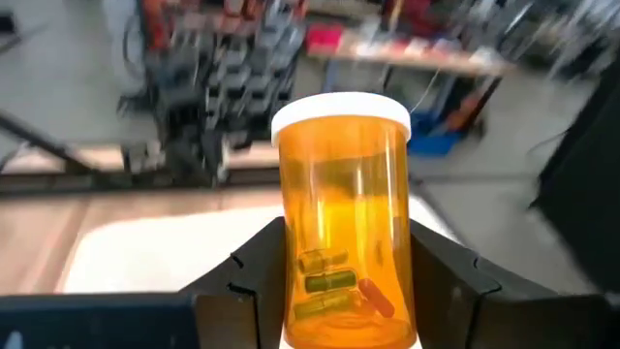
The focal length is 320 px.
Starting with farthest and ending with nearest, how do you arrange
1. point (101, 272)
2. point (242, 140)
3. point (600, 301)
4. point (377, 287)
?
point (242, 140)
point (101, 272)
point (377, 287)
point (600, 301)

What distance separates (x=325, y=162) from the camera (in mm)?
83

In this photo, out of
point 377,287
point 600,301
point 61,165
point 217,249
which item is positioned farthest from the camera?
point 61,165

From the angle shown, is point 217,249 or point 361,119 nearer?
point 361,119

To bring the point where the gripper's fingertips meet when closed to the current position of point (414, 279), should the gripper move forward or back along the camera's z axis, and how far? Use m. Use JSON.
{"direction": "back", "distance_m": 0.024}

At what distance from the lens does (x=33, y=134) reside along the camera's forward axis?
52.1 cm

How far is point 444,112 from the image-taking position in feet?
6.972

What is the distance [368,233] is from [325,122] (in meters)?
0.031

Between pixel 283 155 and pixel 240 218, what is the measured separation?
9.97 inches

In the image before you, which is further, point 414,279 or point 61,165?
point 61,165

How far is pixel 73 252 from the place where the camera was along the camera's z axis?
1.622 ft

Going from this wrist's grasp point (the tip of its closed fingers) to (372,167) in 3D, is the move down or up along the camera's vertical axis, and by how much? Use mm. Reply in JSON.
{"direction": "up", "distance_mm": 21}

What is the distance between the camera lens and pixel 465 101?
2.119 meters

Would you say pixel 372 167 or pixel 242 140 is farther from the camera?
pixel 242 140

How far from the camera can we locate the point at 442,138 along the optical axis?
6.757ft

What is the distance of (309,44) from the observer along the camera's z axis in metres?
2.001

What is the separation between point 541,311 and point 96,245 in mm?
327

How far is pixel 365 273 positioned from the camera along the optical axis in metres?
0.078

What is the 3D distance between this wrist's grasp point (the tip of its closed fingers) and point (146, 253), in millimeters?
268

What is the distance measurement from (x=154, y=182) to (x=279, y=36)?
158.3cm

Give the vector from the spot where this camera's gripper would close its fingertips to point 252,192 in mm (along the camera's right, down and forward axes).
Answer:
(-137, 19, 572)

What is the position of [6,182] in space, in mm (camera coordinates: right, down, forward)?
(-558, 14, 570)

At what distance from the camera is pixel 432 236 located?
0.287 feet

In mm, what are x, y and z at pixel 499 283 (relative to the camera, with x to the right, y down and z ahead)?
(37, 21, 61)

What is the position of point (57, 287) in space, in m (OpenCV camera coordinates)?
(-0.364, 0.161, 0.447)

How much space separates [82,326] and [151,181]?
2.186 ft

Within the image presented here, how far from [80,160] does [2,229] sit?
0.507ft
